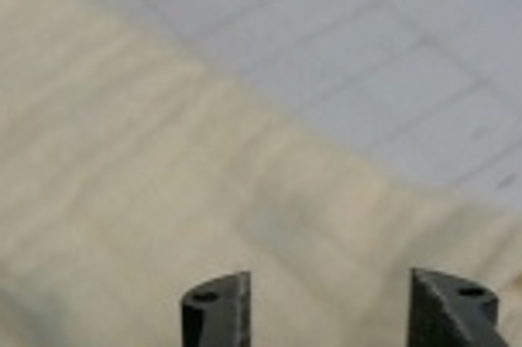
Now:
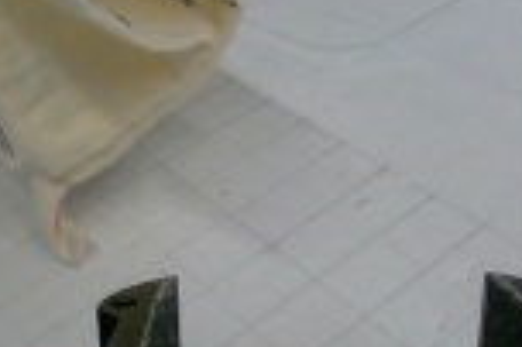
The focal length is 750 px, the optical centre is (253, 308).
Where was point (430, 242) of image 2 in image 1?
out of view
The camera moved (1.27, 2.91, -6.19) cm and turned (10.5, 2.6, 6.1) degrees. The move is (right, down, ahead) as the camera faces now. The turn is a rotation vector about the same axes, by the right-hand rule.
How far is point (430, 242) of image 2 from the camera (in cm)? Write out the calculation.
Match in image 1: out of view, so can't triangulate
Estimated depth ≈ 21.2 cm
